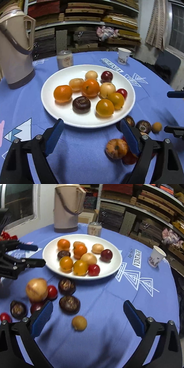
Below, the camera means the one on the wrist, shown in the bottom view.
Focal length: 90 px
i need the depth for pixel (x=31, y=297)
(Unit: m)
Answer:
0.120
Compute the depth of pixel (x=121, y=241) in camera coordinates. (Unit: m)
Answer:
0.449
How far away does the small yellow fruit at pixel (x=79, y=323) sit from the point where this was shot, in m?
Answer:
0.132
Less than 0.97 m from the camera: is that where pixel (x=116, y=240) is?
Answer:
Yes.
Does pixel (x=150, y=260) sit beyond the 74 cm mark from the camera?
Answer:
No.
